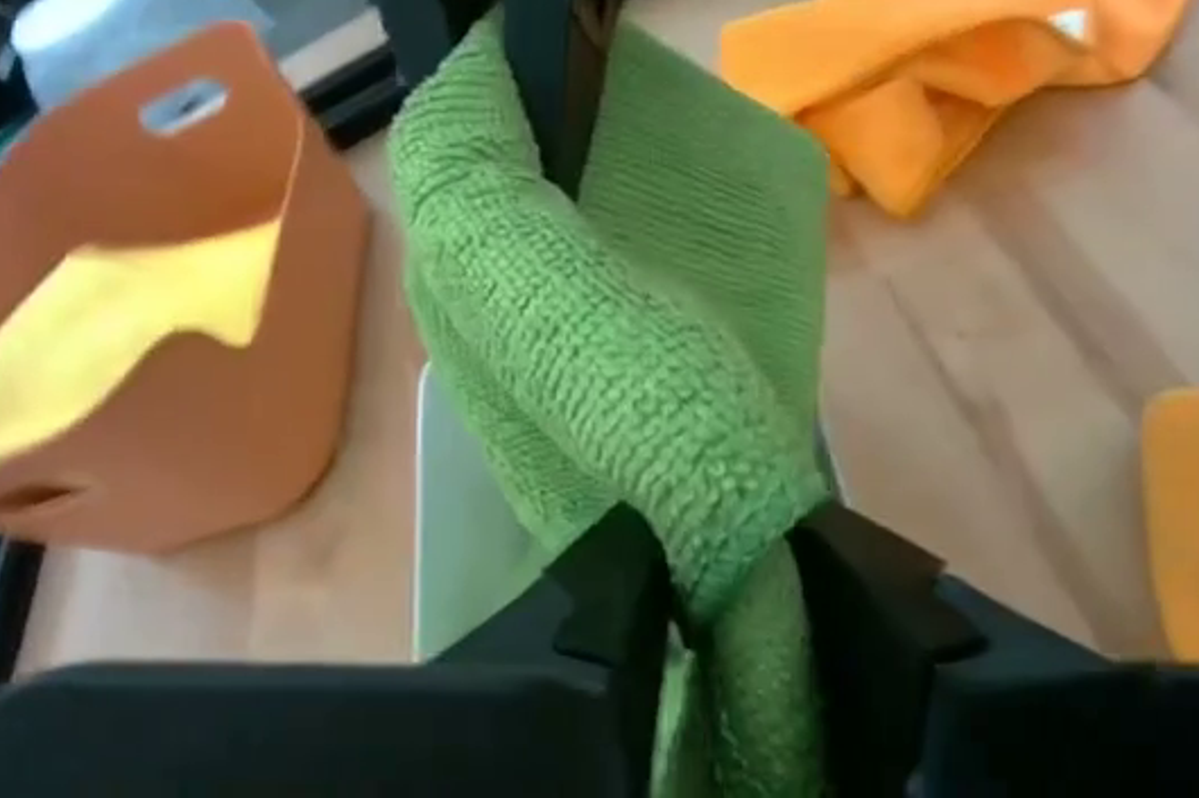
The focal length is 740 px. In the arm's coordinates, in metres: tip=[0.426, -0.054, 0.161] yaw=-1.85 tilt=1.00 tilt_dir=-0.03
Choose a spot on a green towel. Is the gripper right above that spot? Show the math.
Green towel: pixel (722, 577)
Where the gripper would land: (722, 527)
Error right in the image ≈ 0.005 m
Error up in the image ≈ -0.015 m
Image right, in the arm's axes = (cos(yaw), sin(yaw)) = (cos(-1.85), sin(-1.85)) = (-0.276, -0.961)
Image up, in the arm's axes = (-sin(yaw), cos(yaw)) = (0.961, -0.276)
Move = error right × image right + error up × image up = 0.005 × (-0.276, -0.961) + (-0.015) × (0.961, -0.276) = (-0.016, -0.001) m
New position = tip + move = (0.426, -0.054) + (-0.016, -0.001) = (0.410, -0.055) m
Distance to move = √((-0.016)² + (-0.001)²) = 0.016 m
Lined up (within 0.02 m)? 0.016 < 0.02, so yes
